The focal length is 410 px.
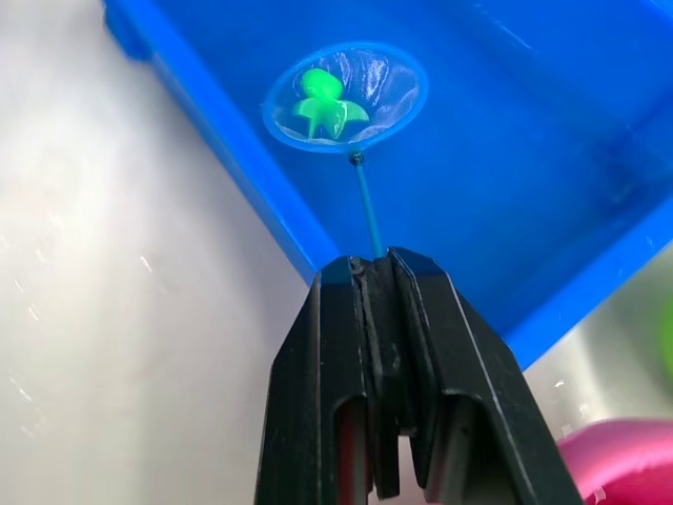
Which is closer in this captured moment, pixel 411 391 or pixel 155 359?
pixel 411 391

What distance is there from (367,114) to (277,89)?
0.047 meters

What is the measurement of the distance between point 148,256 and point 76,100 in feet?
0.431

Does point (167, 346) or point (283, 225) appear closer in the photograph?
point (283, 225)

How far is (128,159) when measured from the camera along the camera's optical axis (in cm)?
25.5

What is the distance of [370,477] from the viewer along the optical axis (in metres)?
0.060

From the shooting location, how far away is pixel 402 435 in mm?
63

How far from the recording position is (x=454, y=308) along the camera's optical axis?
6.6 centimetres

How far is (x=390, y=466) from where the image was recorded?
2.54 inches

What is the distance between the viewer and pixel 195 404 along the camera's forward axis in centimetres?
19.9

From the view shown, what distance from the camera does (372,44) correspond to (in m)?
0.200

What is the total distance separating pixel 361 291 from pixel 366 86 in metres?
0.149

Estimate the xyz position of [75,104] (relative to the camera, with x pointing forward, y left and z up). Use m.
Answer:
(0.271, 0.175, 0.097)

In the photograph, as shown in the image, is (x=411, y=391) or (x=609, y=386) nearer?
(x=411, y=391)

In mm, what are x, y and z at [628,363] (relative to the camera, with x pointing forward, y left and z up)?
(194, -139, -54)

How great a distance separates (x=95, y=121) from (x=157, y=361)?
166 mm

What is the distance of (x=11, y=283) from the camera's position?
22.2 centimetres
